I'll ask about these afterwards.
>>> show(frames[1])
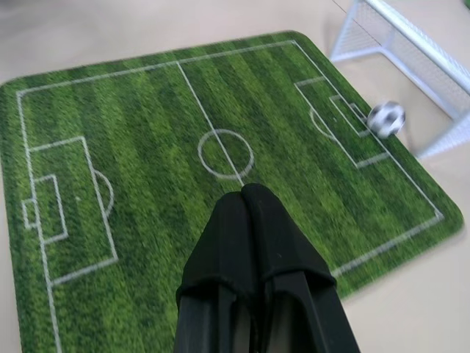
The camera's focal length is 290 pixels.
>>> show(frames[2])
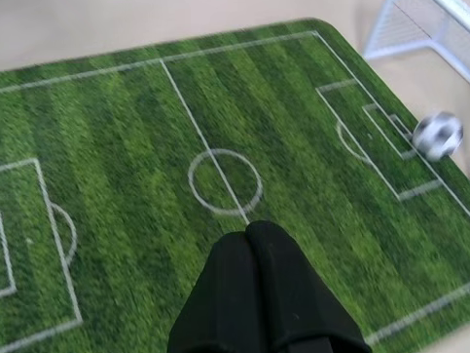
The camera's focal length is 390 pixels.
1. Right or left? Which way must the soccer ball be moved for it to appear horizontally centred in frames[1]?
Left.
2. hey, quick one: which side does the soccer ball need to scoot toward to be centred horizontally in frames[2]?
Left.
